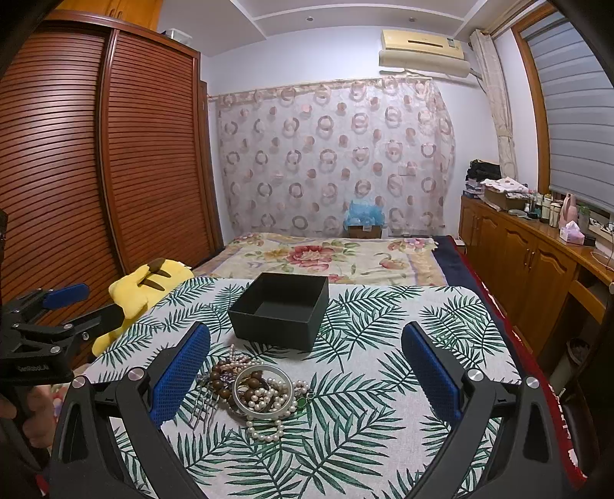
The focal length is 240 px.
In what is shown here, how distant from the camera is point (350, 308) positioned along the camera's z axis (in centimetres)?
41.2

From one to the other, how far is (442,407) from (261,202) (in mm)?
2403

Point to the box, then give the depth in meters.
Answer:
(282, 307), 0.429 meters

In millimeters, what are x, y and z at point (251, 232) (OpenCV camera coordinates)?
(-574, -286, 2472)

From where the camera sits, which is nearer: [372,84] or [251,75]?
[372,84]

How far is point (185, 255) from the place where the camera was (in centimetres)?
123.1

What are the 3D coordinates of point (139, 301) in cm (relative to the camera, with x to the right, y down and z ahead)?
(-51.9, 13.3, 59.7)

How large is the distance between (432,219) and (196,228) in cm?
200.5

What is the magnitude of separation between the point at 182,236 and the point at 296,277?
104.2 cm

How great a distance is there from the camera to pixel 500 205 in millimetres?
1256

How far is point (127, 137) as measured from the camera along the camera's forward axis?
721mm

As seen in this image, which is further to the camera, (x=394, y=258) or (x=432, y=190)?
(x=432, y=190)

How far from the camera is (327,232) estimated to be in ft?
7.612

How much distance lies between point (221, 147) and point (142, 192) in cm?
154.7

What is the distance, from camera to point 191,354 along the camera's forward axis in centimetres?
9.0

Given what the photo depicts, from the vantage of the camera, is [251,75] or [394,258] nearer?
[394,258]

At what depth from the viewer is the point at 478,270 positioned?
1.592m

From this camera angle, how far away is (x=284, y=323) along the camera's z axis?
310 mm
